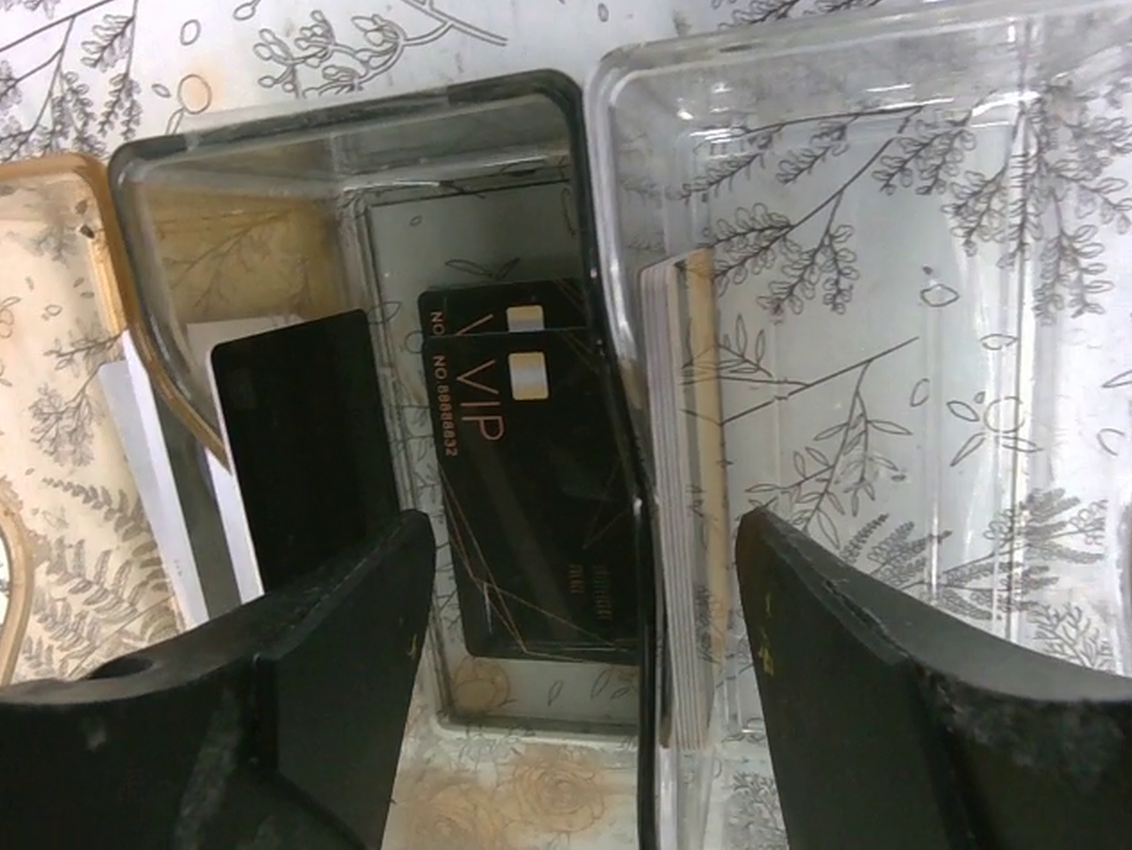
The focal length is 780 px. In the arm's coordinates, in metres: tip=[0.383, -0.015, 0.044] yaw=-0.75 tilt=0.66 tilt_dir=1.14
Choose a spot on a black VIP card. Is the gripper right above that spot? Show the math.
Black VIP card: pixel (529, 459)
Spot straight below the gripper: (619, 472)
Gap right in the picture ≈ -0.022 m
Gap up in the picture ≈ 0.001 m
Picture right, in the arm's axes = (cos(yaw), sin(yaw)) = (cos(-0.75), sin(-0.75)) = (0.732, -0.682)
Picture up, in the arm's axes = (-sin(yaw), cos(yaw)) = (0.682, 0.732)
Move = gap right * picture right + gap up * picture up = -0.022 * (0.732, -0.682) + 0.001 * (0.682, 0.732) = (-0.015, 0.016) m
New position = tip + move = (0.383, -0.015) + (-0.015, 0.016) = (0.368, 0.001) m
Length of the move = sqrt((-0.015)^2 + 0.016^2) = 0.022 m
Lined up (within 0.02 m)? 0.022 >= 0.02, so no
